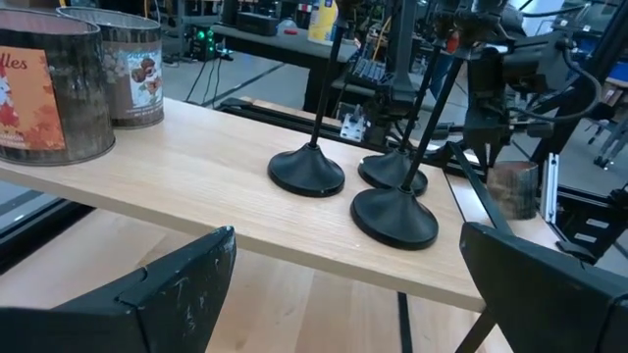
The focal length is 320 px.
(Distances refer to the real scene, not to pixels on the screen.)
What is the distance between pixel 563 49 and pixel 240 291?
0.529 metres

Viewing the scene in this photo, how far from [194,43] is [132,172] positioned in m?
5.018

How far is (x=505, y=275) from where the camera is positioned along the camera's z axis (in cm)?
8.4

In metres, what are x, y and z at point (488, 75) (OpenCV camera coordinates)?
(0.267, -0.162, 0.491)

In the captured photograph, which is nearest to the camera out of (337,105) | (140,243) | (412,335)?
(412,335)

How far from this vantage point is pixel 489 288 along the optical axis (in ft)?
0.300

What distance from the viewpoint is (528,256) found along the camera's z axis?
7.7 centimetres

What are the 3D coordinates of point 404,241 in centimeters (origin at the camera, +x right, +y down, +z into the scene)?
(6.0, 4.2, 21.5)

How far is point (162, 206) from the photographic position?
20.4 centimetres

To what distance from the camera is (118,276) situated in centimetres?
32.3

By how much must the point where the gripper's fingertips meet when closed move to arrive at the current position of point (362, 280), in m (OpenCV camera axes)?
(0.019, 0.044, 0.089)

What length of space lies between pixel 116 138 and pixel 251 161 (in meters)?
0.116

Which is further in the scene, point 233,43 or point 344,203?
point 233,43

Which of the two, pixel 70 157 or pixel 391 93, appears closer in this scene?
pixel 70 157

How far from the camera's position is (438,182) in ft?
1.062

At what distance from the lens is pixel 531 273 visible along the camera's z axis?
0.075m

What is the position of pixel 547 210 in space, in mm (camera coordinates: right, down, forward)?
(477, 63, 651)

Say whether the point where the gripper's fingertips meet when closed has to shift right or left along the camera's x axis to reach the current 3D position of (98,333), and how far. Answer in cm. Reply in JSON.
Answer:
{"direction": "left", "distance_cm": 4.5}

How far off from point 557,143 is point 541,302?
0.765m

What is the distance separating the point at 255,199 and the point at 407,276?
11.6cm

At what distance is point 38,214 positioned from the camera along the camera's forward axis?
0.353 metres

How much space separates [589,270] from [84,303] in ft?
0.337

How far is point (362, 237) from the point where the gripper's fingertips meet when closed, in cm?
11.4

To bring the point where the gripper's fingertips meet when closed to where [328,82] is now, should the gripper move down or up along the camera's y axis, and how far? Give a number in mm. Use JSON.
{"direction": "up", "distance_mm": 93}

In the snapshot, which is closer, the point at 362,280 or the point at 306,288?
the point at 362,280

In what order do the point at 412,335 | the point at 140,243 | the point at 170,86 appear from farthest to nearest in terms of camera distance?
the point at 170,86 → the point at 140,243 → the point at 412,335

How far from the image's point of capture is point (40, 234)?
0.345m
